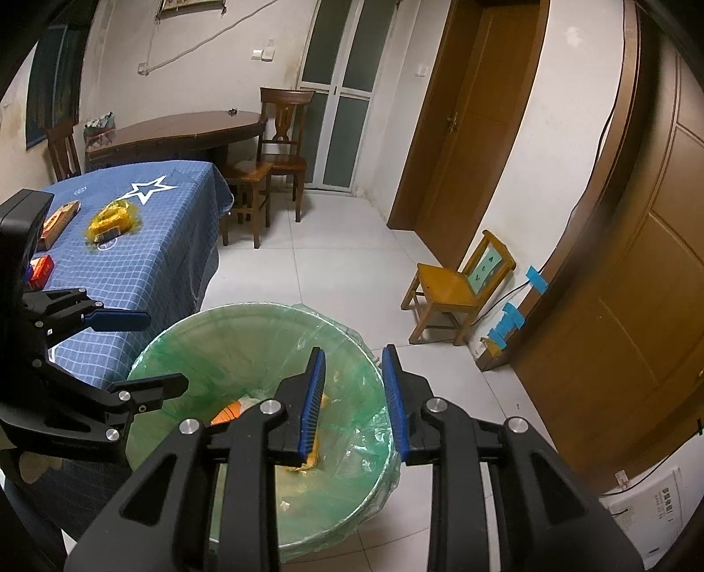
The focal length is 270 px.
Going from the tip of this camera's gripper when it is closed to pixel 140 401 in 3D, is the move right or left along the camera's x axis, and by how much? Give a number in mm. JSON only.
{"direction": "left", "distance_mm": 108}

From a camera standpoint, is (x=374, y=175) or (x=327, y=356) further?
(x=374, y=175)

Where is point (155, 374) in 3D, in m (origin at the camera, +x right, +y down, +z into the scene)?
(-0.182, 0.076, 0.187)

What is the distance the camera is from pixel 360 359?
0.817 feet

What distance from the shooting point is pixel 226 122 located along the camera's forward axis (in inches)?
43.01

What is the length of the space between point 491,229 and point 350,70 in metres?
1.777

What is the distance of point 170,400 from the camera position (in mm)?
213

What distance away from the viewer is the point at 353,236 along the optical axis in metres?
1.847

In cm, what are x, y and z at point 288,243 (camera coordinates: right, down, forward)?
(-41.0, -29.3, 161.5)

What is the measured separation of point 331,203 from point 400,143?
0.777 metres

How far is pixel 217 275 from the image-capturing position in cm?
126.3

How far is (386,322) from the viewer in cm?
128.2

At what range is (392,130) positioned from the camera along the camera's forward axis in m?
1.921

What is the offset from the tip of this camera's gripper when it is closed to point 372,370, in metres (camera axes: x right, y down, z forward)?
(0.015, 0.036, 0.107)

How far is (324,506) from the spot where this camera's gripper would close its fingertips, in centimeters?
14.6

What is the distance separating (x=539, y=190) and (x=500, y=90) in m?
0.783

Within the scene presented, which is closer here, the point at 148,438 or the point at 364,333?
the point at 148,438

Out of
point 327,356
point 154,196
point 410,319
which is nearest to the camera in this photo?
point 327,356

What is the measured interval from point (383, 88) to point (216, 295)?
2043mm

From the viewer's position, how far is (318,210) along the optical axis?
2065 mm

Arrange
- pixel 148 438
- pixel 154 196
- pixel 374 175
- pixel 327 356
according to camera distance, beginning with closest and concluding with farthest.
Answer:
pixel 148 438, pixel 327 356, pixel 154 196, pixel 374 175

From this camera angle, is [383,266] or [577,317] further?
[383,266]

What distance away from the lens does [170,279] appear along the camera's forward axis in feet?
1.045

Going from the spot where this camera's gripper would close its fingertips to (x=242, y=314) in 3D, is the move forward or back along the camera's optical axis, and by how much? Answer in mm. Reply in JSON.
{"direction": "forward", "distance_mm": 132}

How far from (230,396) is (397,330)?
1026mm

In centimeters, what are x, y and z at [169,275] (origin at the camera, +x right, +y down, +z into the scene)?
(-26.0, -2.2, 31.1)

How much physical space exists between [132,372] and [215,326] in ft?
0.338
